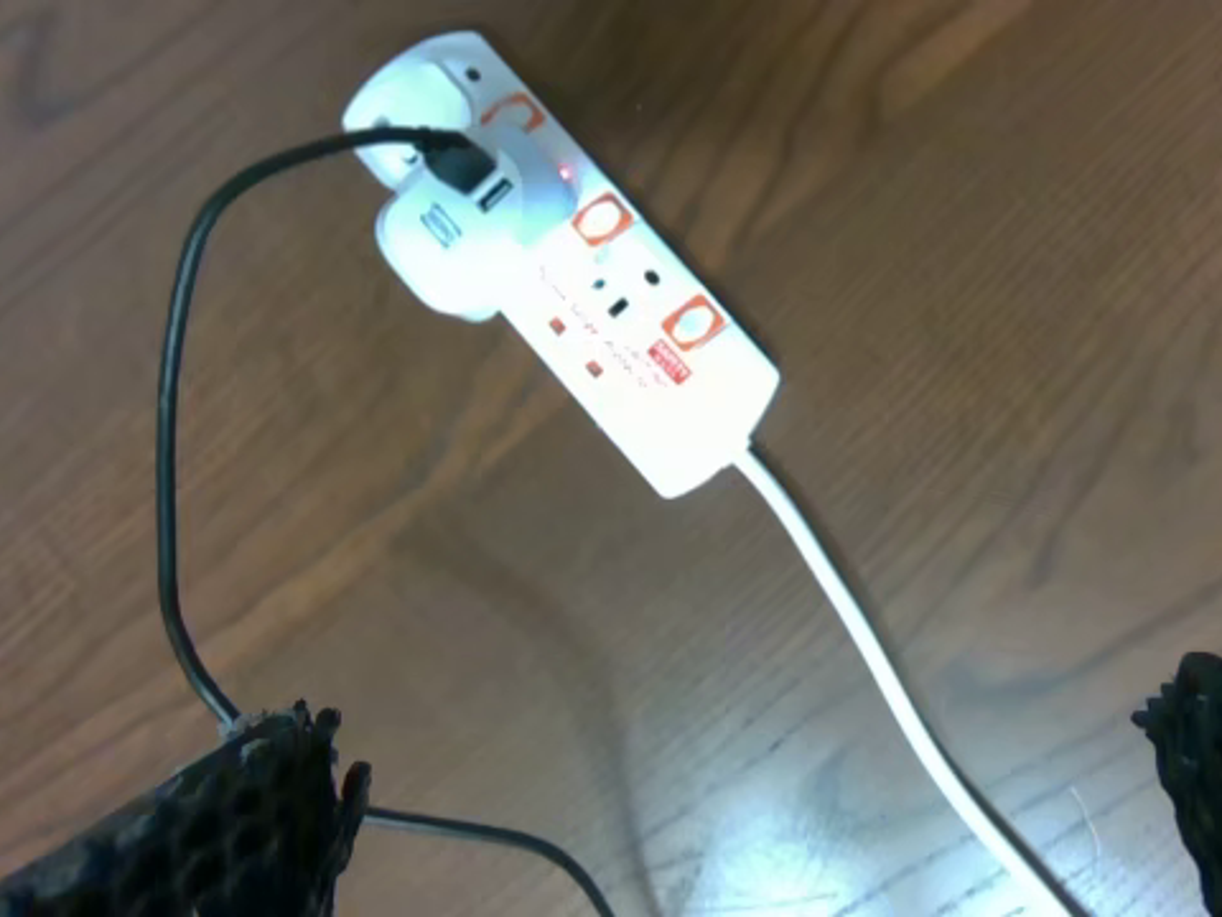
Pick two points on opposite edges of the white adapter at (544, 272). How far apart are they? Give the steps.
Actual size: about 20.4 cm
Edges: (370, 78), (719, 467)
Size in the image = sqrt((719 - 370)^2 + (467 - 78)^2) = 523 px
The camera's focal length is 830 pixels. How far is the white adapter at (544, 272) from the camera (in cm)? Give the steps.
Distance from the camera = focal length * actual size / size in the image = 830 * 20.4 / 523 = 32.4 cm
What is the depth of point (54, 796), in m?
0.362
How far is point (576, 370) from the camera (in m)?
0.318
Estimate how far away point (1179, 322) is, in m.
0.322
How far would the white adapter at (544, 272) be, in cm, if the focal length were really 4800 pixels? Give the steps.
Distance from the camera = focal length * actual size / size in the image = 4800 * 20.4 / 523 = 187.2 cm
